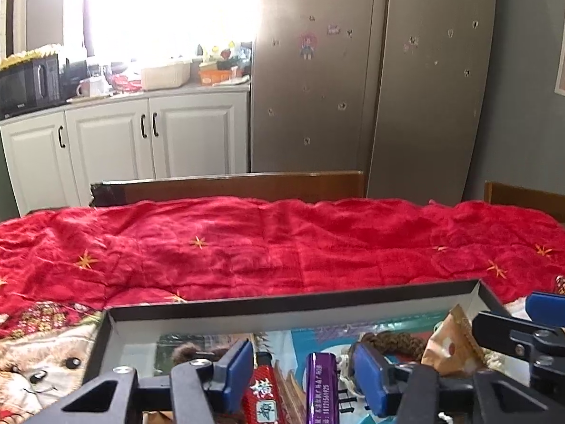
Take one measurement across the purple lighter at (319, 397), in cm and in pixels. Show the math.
True size ~ 2.2 cm
Endpoints: (305, 397), (338, 397)
Apparent size = 338 - 305 = 33 px
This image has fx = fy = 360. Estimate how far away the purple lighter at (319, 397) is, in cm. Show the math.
Distance = focal length * true size / apparent size = 360 * 2.2 / 33 = 24.0 cm
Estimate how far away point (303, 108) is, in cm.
116.8
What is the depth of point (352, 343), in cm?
26.7
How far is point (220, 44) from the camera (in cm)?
146.7
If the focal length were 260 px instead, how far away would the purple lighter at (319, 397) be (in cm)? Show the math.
Distance = focal length * true size / apparent size = 260 * 2.2 / 33 = 17.3 cm
